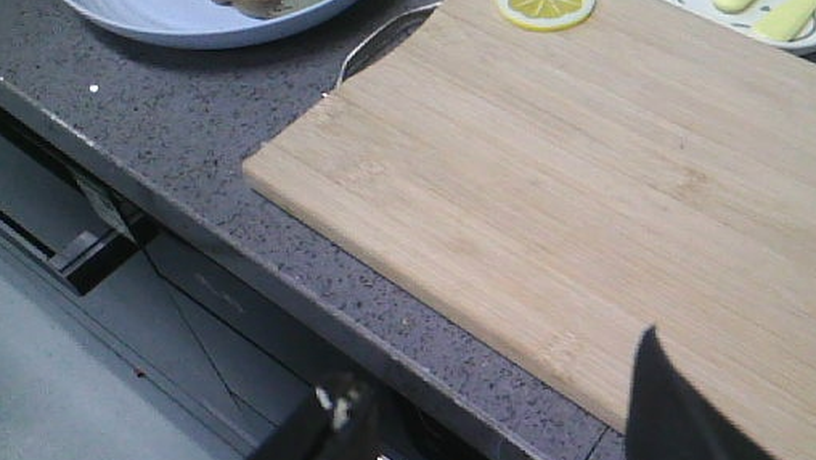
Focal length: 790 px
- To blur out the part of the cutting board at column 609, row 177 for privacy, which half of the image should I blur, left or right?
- right
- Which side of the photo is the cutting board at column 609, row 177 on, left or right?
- right
